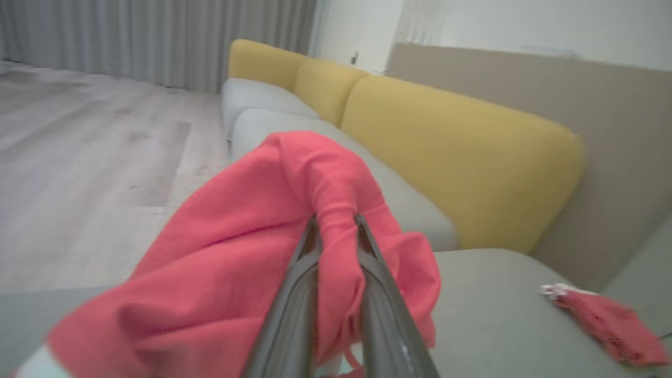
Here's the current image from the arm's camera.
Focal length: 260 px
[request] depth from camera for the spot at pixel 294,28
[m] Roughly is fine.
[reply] ~2.97 meters
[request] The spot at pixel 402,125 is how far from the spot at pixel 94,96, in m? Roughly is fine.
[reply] ~2.33 meters
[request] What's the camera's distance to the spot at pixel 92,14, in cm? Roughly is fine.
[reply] ~226 centimeters
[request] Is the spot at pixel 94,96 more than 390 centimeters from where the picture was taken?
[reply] no
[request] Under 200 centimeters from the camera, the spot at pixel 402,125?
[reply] yes
